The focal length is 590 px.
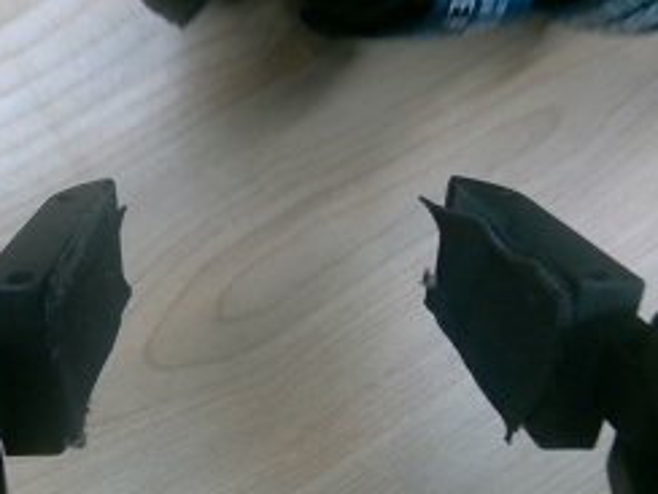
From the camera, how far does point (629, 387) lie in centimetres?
8.0

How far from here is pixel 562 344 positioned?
81 millimetres

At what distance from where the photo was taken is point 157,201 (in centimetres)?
15.0

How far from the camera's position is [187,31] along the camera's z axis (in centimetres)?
15.5

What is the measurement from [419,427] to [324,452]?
0.025 meters

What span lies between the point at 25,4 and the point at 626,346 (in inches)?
6.33

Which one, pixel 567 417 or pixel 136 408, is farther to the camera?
pixel 136 408

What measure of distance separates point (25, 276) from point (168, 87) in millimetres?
94

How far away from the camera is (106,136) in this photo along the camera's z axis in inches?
5.89

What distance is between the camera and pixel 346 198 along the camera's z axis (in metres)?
0.156

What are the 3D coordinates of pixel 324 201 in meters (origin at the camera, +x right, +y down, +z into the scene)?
(-0.002, -0.012, 0.155)

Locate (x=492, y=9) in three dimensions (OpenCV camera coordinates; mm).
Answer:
(27, -40, 103)

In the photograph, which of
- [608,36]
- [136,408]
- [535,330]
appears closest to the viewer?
[535,330]

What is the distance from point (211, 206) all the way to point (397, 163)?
50mm

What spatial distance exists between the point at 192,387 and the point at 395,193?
73 mm

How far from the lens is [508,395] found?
3.64 inches

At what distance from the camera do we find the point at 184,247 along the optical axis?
15.0 cm

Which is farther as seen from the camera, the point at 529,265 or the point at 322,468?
the point at 322,468

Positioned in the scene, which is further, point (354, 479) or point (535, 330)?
point (354, 479)

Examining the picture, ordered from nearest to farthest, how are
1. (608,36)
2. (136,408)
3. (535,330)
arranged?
(535,330), (136,408), (608,36)

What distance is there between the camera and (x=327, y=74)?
159 millimetres

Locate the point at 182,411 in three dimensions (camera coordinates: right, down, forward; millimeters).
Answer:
(-38, 42, 146)
